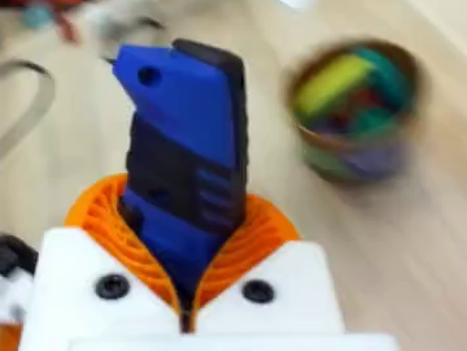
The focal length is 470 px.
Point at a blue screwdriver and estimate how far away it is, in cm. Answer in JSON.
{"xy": [182, 156], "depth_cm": 16.6}
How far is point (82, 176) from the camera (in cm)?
65.8
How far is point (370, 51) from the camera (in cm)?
50.9
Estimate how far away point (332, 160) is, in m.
0.496
